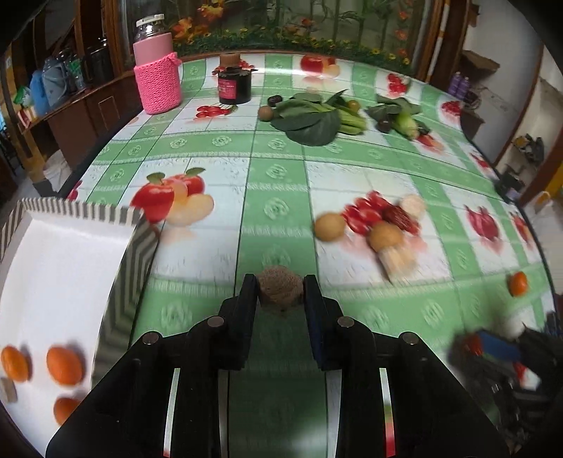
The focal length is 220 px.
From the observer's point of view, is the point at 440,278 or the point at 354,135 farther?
the point at 354,135

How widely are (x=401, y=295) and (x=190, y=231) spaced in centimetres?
17.5

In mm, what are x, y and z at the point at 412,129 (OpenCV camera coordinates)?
(223, -168, 283)

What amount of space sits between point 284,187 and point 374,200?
91 millimetres

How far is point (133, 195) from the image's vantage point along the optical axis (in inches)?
7.33

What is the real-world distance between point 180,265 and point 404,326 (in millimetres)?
172

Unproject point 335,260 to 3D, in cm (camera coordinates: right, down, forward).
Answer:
(4.2, 2.2, 15.9)

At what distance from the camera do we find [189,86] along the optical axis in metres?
0.376

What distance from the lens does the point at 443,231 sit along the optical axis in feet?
0.608

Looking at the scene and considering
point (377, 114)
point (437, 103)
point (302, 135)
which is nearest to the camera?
point (302, 135)

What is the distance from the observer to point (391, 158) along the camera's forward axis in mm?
253

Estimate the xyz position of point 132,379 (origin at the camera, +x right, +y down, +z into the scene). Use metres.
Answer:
(-0.049, 0.049, 0.047)

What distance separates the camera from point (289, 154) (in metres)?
0.234

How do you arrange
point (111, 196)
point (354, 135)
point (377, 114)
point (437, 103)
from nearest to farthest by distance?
point (111, 196) < point (354, 135) < point (377, 114) < point (437, 103)

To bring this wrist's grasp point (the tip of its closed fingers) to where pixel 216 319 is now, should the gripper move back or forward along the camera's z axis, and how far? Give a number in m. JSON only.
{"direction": "back", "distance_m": 0.050}

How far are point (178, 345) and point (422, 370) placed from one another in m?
0.089

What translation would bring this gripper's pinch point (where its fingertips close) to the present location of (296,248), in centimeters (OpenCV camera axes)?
(1.4, -2.1, 3.3)

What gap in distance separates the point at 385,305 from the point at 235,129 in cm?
26.3

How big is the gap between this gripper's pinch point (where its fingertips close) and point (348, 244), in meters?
0.072

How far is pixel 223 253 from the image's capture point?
0.157m

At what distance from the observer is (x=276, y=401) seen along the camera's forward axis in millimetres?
99

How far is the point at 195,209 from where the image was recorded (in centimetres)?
17.9

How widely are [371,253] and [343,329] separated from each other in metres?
0.105

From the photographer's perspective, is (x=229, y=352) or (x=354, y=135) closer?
(x=229, y=352)

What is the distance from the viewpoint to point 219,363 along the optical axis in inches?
2.61

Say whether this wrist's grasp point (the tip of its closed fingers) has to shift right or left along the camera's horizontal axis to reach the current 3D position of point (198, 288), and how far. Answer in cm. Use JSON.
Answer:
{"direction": "left", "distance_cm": 5.5}
